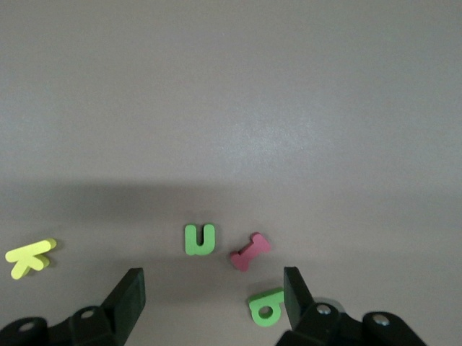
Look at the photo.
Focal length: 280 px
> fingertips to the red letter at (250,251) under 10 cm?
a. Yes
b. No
a.
